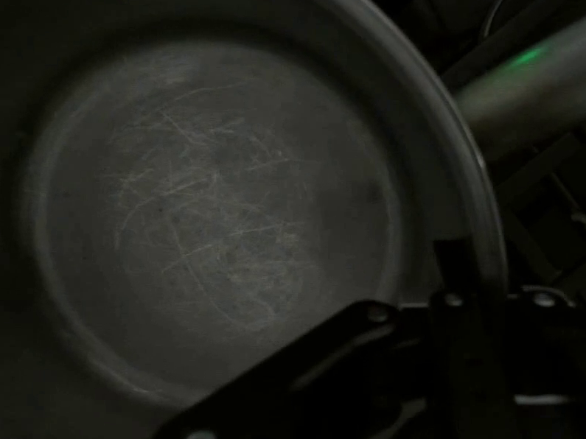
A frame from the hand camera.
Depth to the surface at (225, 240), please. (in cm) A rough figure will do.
That's 23 centimeters.
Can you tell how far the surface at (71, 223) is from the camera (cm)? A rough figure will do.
It's roughly 24 centimeters from the lens.
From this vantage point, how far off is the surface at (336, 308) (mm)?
It's 231 millimeters away.
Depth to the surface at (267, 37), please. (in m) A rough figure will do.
Somewhere near 0.20 meters.
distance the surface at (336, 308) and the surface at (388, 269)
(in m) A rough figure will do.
Close to 0.03 meters.
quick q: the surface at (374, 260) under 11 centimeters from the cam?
no
